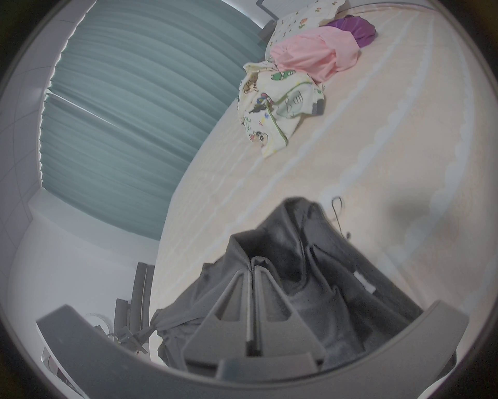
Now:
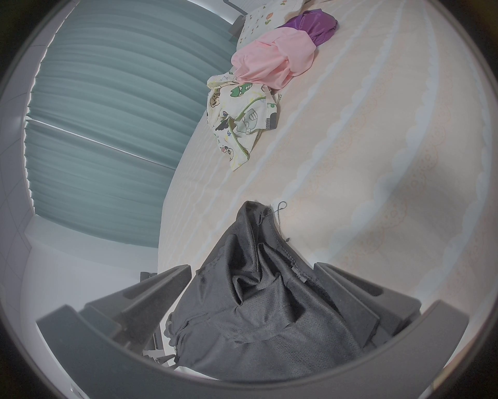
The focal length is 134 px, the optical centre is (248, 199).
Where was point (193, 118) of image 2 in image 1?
[212, 115]
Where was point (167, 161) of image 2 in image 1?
[181, 154]
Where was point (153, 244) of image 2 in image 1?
[156, 236]
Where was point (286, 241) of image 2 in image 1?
[347, 238]
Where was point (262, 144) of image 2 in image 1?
[306, 130]
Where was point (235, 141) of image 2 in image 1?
[274, 124]
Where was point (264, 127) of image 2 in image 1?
[309, 112]
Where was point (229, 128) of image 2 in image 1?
[266, 111]
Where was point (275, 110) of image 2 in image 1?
[322, 96]
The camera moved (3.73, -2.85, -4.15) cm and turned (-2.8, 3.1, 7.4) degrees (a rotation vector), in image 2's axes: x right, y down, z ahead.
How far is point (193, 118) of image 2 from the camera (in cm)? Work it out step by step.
Match in image 1: (212, 115)
Lens distortion: too large to triangulate
Depth by eye ≈ 125.1 cm
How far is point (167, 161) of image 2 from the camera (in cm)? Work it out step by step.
Match in image 1: (181, 154)
Lens distortion: too large to triangulate
Depth by eye ≈ 142.2 cm
